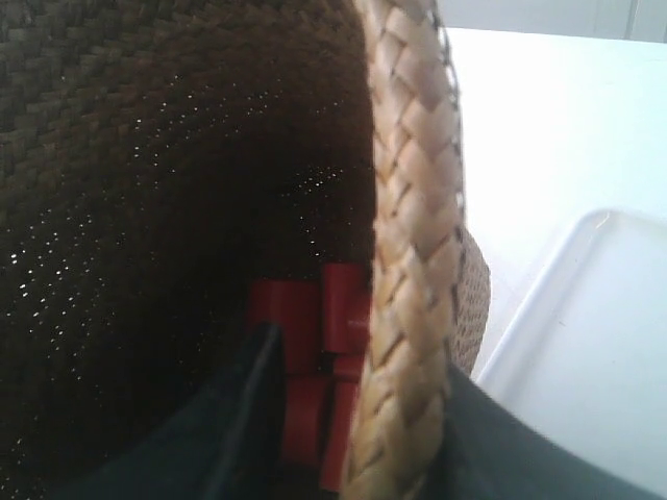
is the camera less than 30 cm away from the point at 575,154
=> no
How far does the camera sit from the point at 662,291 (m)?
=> 0.383 m
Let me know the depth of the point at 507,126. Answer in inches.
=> 21.2 in
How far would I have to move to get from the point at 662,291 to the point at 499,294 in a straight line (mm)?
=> 114 mm
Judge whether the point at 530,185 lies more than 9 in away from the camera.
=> yes
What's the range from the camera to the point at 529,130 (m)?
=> 0.525 m
